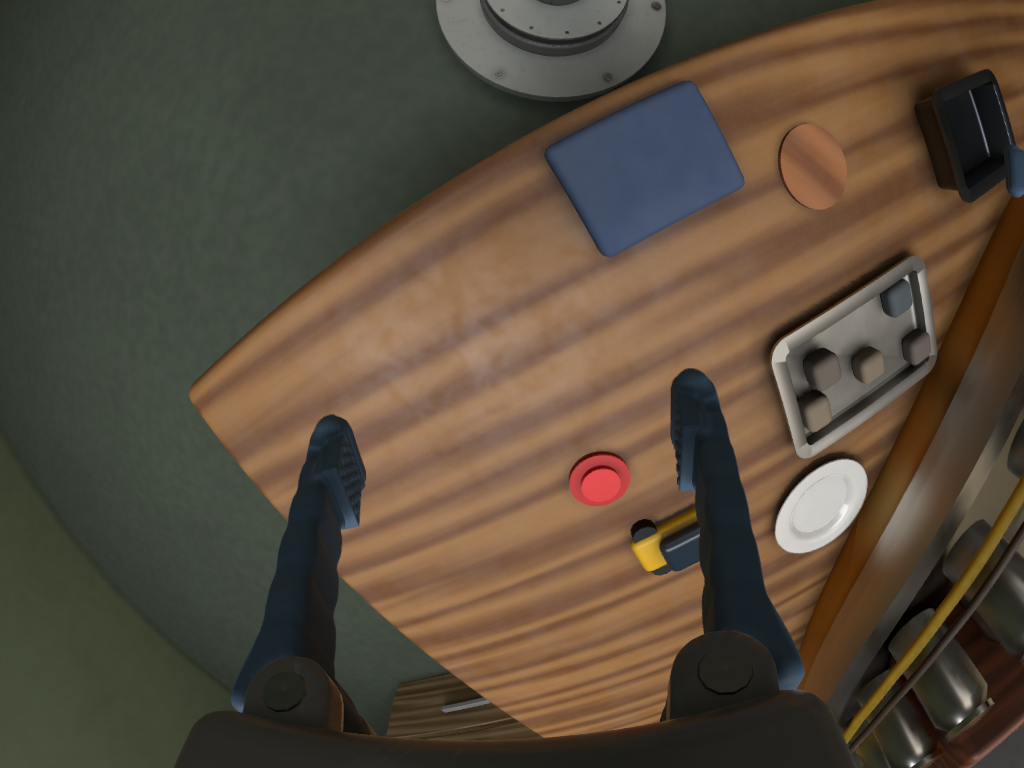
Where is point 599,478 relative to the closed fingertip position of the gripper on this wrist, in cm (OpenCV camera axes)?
(8.3, 7.2, 23.8)

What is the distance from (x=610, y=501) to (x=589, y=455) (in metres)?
0.058

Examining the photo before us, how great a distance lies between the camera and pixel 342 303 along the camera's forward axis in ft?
1.212

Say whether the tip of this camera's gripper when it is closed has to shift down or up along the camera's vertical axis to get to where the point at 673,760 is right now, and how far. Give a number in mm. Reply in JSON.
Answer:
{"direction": "down", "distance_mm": 27}

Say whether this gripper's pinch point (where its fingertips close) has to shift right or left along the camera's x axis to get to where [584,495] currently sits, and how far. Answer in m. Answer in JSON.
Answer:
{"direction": "right", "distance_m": 0.070}

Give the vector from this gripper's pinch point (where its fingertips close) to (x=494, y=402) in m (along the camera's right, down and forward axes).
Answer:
(-0.015, -0.001, 0.226)

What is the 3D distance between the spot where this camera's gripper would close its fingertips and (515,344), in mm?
212

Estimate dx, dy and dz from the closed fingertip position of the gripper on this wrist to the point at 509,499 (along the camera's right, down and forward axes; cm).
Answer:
(-0.2, 9.8, 26.6)

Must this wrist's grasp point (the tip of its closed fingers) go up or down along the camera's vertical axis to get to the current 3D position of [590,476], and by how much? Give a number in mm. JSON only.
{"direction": "down", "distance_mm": 69}

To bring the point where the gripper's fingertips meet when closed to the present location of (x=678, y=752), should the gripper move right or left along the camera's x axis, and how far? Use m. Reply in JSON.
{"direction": "right", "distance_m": 0.020}

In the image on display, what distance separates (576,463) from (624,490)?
5.8cm

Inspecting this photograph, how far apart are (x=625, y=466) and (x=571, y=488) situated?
0.056 m

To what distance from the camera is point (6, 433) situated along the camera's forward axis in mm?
1307

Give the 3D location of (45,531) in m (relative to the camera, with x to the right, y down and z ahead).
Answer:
(-2.458, 0.777, 1.372)

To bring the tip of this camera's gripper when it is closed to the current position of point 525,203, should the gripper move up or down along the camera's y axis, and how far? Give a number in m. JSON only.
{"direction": "up", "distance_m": 0.160}

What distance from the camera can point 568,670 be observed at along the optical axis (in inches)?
22.03

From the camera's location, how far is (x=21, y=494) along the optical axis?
1309 millimetres

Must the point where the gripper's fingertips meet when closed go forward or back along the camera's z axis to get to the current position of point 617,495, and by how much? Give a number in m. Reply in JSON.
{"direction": "forward", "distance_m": 0.254}

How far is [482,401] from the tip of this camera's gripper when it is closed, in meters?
0.228

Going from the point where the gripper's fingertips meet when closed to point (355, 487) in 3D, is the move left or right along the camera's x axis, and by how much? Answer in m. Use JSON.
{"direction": "left", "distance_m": 0.058}
